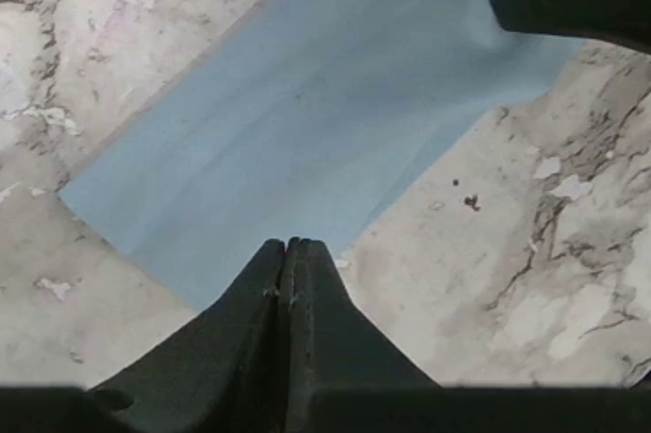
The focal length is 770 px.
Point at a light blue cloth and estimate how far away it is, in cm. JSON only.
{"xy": [336, 94], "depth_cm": 20.0}
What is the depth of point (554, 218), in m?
0.23
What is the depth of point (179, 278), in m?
0.20
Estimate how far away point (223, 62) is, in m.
0.19
